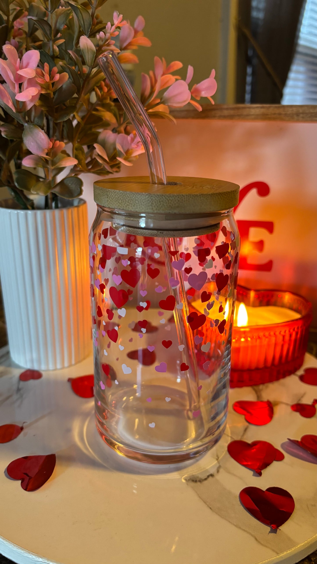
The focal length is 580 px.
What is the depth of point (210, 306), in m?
0.298
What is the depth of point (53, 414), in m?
0.329
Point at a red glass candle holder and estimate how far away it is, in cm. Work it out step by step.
Pixel: (268, 339)
Opposite edges: (248, 384), (291, 292)
Span in pixels = sqrt((291 - 248)^2 + (384 - 292)^2) = 102 px
Real span ≈ 6.3 cm
Distance = focal length * real span / span in pixels = 580 * 6.3 / 102 = 35.8 cm
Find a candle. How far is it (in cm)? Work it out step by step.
Pixel: (262, 315)
Opposite edges: (234, 315), (300, 314)
Span in pixels = sqrt((300 - 234)^2 + (315 - 314)^2) = 66 px
Real span ≈ 4.4 cm
Distance = focal length * real span / span in pixels = 580 * 4.4 / 66 = 38.7 cm
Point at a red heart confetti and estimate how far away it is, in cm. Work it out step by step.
Pixel: (254, 454)
Opposite edges: (228, 450), (283, 458)
Span in pixels = sqrt((283 - 228)^2 + (458 - 450)^2) = 56 px
Real span ≈ 2.9 cm
Distance = focal length * real span / span in pixels = 580 * 2.9 / 56 = 30.0 cm
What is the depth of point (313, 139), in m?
0.388
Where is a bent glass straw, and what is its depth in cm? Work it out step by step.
Pixel: (157, 177)
Opposite edges: (109, 51), (197, 409)
Span in pixels = sqrt((197 - 109)^2 + (409 - 51)^2) = 369 px
Real span ≈ 18.9 cm
Distance = focal length * real span / span in pixels = 580 * 18.9 / 369 = 29.7 cm
